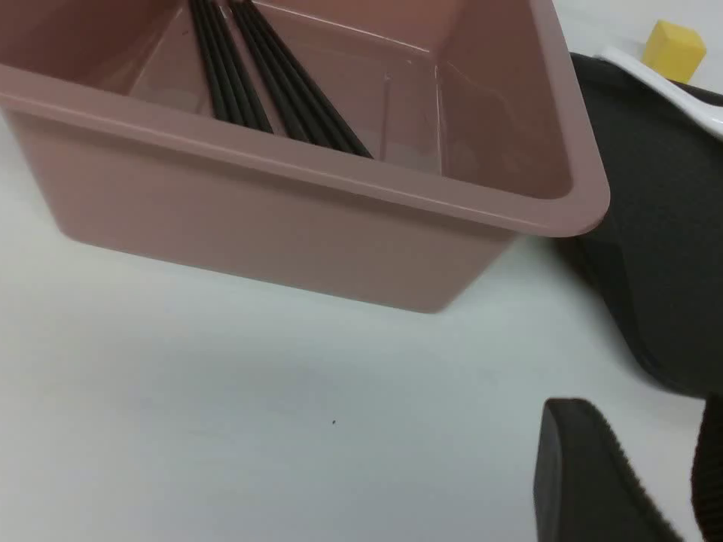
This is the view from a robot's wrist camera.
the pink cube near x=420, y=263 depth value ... No pink cube in this image.
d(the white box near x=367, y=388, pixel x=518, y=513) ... Not visible.
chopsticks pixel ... x=291, y=98
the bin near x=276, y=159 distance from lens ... 20.6cm.
